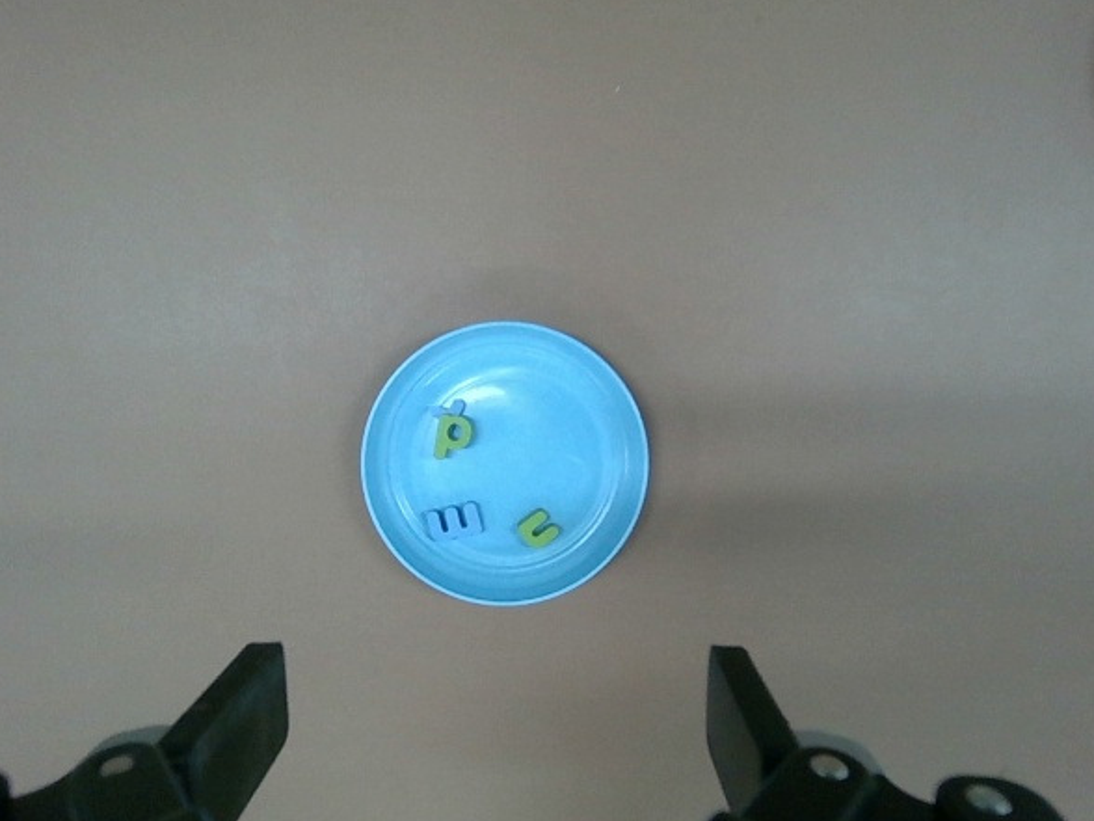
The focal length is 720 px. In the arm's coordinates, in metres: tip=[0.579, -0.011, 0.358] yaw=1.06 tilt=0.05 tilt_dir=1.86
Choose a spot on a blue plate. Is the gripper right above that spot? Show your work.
Blue plate: at (505, 444)
Going straight down, the gripper lands at: (510, 475)
Error right in the picture ~ -0.003 m
Error up in the picture ~ 0.022 m
Picture right, in the arm's axes = (cos(yaw), sin(yaw)) = (cos(1.06), sin(1.06)) = (0.489, 0.872)
Picture up, in the arm's axes = (-sin(yaw), cos(yaw)) = (-0.872, 0.489)
Move = error right * picture right + error up * picture up = -0.003 * (0.489, 0.872) + 0.022 * (-0.872, 0.489) = (-0.021, 0.008) m
Goal = tip + move = (0.579, -0.011) + (-0.021, 0.008) = (0.558, -0.003) m
Length of the move = sqrt((-0.021)**2 + 0.008**2) = 0.022 m
Lined up (within 0.02 m)? 0.022 >= 0.02, so no
